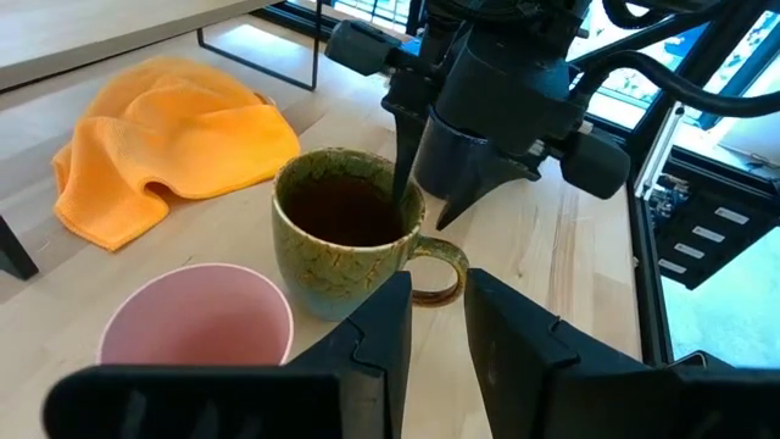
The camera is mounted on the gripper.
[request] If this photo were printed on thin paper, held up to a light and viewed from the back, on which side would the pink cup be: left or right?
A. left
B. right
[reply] B
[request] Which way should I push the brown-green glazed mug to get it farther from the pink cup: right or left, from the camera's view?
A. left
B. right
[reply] B
